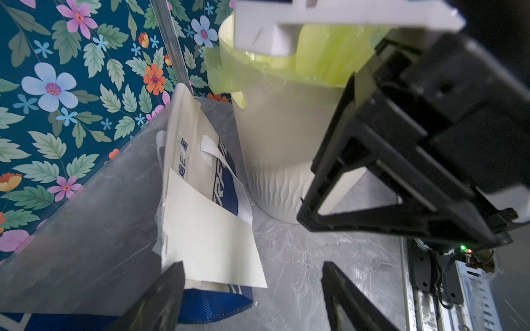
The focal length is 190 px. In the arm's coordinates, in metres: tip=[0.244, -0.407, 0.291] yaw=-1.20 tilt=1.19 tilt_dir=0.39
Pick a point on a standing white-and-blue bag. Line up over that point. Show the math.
Standing white-and-blue bag: pixel (226, 177)
Going straight down, the gripper lands at: (263, 319)
Offset right in the image ≈ -0.047 m
Offset up in the image ≈ 0.138 m
Image right, in the arm's axes = (cos(yaw), sin(yaw)) = (cos(-1.20), sin(-1.20)) = (0.362, -0.932)
Image up, in the arm's axes = (-sin(yaw), cos(yaw)) = (0.932, 0.362)
Move = offset right × image right + offset up × image up = -0.047 × (0.362, -0.932) + 0.138 × (0.932, 0.362) = (0.112, 0.094) m
Target = tip + move = (0.244, -0.407) + (0.112, 0.094) = (0.356, -0.313) m
Distance to move = √(0.112² + 0.094²) = 0.146 m
Lined up to begin with (within 0.02 m)? 0.146 ≥ 0.02, so no
